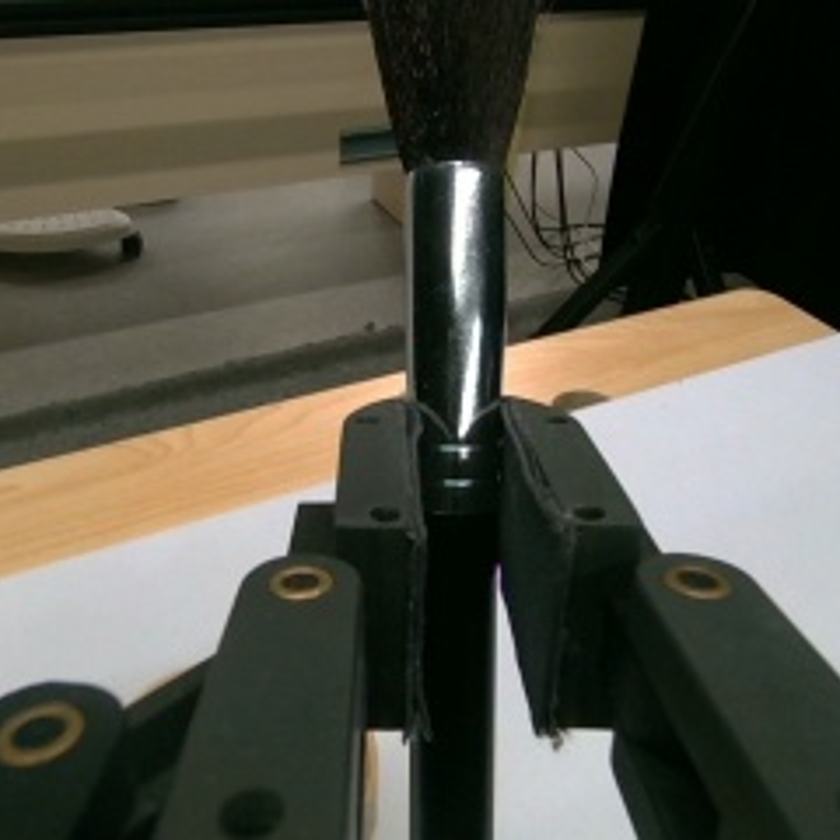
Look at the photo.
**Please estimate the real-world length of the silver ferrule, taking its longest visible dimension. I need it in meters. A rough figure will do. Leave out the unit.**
0.04

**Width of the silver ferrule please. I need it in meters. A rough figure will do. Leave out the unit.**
0.01

